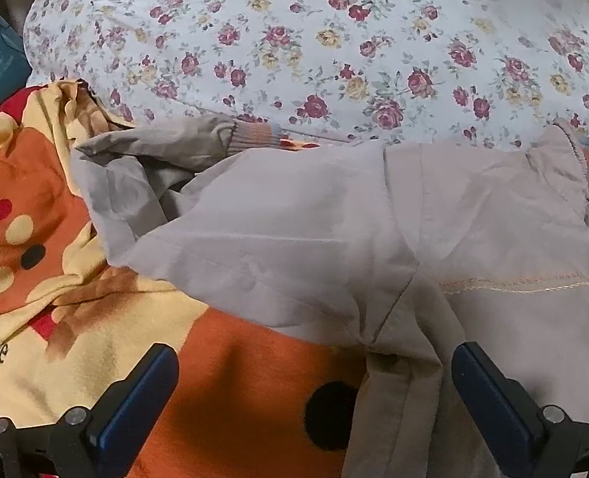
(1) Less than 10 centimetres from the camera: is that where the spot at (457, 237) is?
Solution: Nope.
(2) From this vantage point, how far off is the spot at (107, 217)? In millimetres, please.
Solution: ~146 millimetres.
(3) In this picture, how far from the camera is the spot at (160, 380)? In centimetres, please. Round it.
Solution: ~9 centimetres.
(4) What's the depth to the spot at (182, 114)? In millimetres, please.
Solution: ~363 millimetres.
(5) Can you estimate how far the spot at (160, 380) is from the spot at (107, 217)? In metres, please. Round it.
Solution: ~0.10 metres.
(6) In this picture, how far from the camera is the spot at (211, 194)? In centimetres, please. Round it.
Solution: ~15 centimetres.
